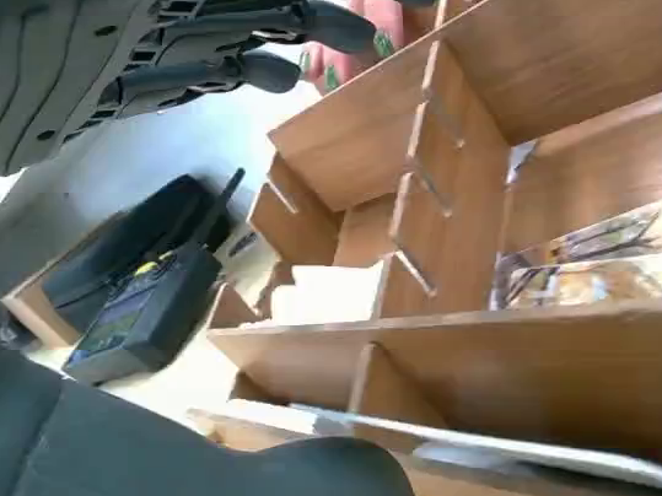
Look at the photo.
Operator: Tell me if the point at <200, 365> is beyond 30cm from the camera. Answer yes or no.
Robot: yes
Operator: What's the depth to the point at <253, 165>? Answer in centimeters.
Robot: roughly 70.6cm
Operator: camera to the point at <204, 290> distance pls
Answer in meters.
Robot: roughly 0.530m
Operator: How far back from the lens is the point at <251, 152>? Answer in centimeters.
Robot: roughly 69.4cm
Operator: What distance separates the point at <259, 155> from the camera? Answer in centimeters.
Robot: roughly 69.2cm
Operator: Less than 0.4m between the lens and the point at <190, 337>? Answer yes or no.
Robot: no
